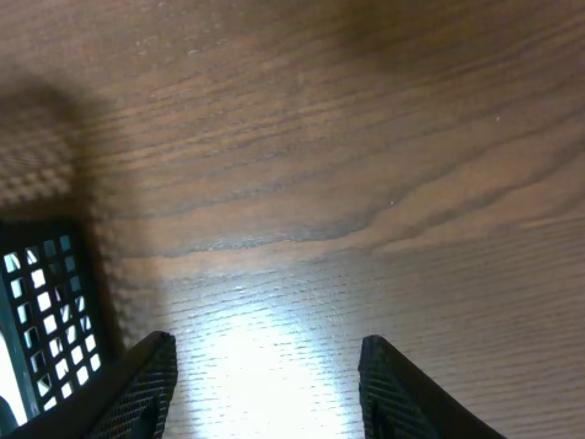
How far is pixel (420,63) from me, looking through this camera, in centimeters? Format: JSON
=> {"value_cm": 21.5}
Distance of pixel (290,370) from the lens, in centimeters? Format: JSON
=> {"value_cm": 24.6}
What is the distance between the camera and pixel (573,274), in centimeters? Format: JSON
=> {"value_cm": 22.6}
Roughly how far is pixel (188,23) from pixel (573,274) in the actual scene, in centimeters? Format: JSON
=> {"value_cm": 25.3}
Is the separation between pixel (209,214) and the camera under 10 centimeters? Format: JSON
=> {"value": false}
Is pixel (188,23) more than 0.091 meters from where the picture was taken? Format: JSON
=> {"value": true}
